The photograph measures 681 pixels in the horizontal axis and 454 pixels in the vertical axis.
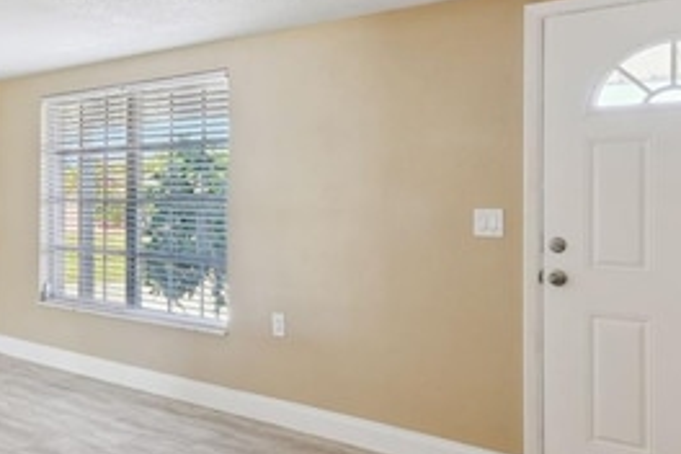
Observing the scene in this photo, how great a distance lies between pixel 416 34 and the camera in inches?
150

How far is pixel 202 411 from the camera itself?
14.6 ft

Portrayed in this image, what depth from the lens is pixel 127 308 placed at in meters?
5.02

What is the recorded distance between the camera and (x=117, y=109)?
5.02 m

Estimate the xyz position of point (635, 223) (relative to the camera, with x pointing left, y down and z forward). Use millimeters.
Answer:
(-1177, -24, 3317)

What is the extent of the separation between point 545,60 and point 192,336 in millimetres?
2628

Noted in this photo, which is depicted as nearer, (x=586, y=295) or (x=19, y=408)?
(x=586, y=295)

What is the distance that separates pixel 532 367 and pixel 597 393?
270mm

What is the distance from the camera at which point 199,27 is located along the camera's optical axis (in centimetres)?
405

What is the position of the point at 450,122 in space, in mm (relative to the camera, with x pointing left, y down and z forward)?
(-501, -522, 3724)

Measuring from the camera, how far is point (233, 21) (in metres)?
3.97

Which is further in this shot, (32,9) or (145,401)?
(145,401)

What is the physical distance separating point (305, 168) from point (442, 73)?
936 millimetres

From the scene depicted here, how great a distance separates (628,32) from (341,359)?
6.86 feet

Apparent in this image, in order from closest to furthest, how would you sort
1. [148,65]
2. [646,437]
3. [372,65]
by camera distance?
[646,437]
[372,65]
[148,65]

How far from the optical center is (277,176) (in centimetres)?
428

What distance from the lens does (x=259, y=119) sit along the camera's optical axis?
4338 mm

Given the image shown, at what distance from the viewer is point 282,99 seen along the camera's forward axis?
14.0ft

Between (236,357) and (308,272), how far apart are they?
29.9 inches

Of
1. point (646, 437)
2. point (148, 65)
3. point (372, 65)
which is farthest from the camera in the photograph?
point (148, 65)

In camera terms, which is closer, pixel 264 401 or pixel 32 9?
pixel 32 9

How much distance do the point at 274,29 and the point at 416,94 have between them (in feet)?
3.23

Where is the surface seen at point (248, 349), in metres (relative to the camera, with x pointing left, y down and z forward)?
(0.59, 0.74, 4.39)
